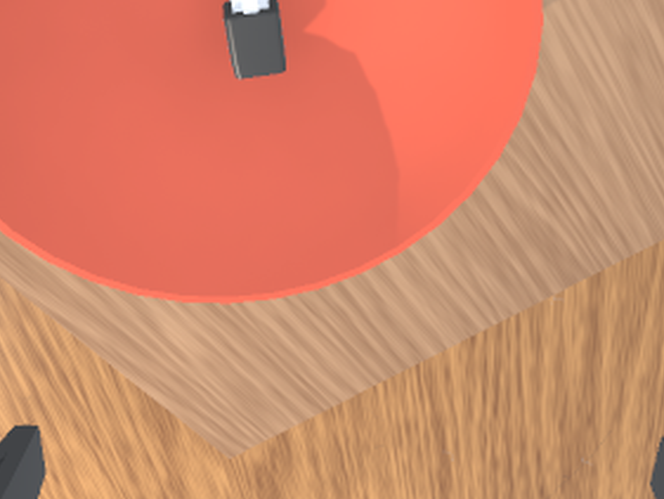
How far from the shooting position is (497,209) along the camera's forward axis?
37.0 centimetres

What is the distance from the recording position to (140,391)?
0.418 meters

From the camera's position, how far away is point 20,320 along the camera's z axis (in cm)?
38.0

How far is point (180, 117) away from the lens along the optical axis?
0.315 meters

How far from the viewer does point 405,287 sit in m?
0.392

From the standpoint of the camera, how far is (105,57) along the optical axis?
0.297 m

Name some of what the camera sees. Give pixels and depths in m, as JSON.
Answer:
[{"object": "plug", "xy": [251, 22], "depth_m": 0.282}, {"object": "bowl", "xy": [124, 36], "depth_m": 0.294}]
